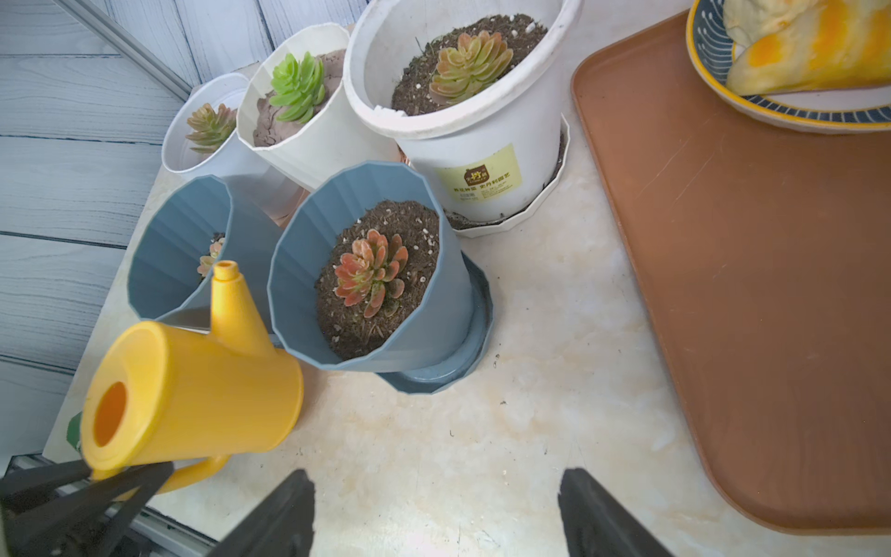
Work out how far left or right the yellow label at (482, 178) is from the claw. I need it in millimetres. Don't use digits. thirty-one millimetres to the right
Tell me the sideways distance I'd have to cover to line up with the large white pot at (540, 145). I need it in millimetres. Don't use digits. seventy-six millimetres to the right
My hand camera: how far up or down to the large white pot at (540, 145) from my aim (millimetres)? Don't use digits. seventy-eight millimetres up
